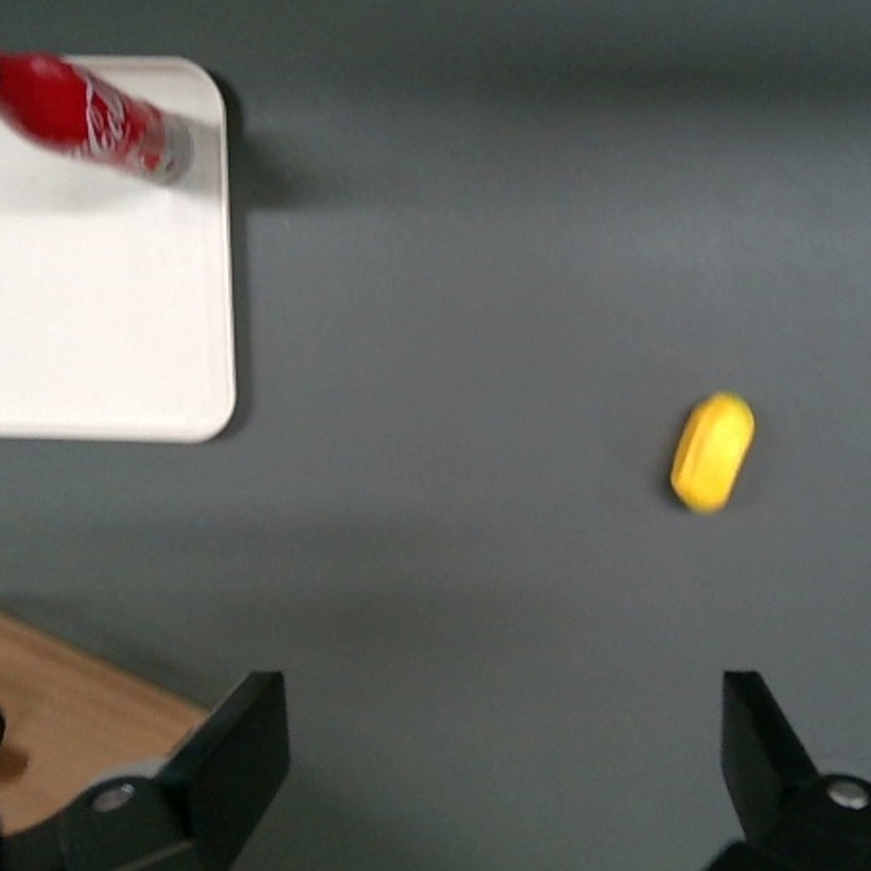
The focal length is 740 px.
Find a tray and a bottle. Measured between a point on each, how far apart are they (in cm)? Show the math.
Tray: pixel (73, 336), depth ≈ 54.2 cm
Bottle: pixel (83, 112), depth ≈ 41.2 cm
Gap across the image ≈ 14.1 cm
Depth gap = 54.2 − 41.2 = 13.0 cm
Distance = √(gap across the image² + depth gap²) = √(14.1² + 13.0²) = 19.2 cm
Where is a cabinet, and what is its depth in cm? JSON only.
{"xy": [35, 729], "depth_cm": 48.5}
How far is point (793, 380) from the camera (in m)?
0.55
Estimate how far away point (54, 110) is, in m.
0.40
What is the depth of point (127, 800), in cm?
9.5
